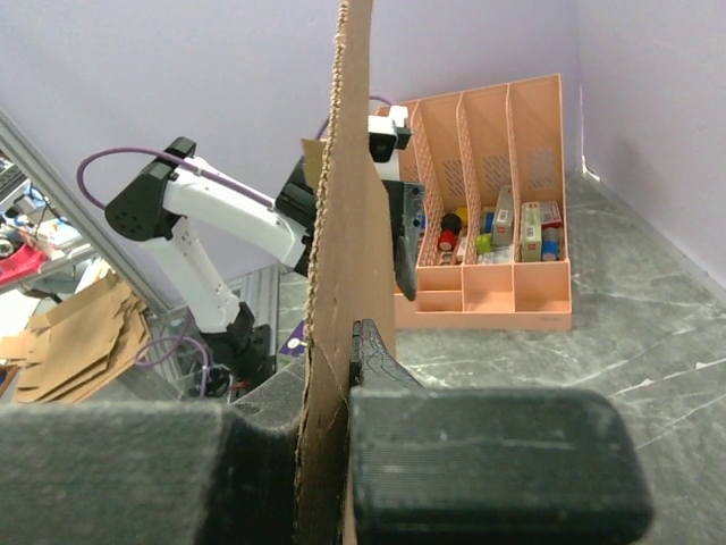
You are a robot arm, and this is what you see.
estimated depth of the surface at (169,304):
106.5 centimeters
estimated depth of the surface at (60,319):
114.7 centimeters
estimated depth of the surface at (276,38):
76.8 centimeters
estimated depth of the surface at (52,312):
115.0 centimeters
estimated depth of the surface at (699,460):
51.4 centimeters
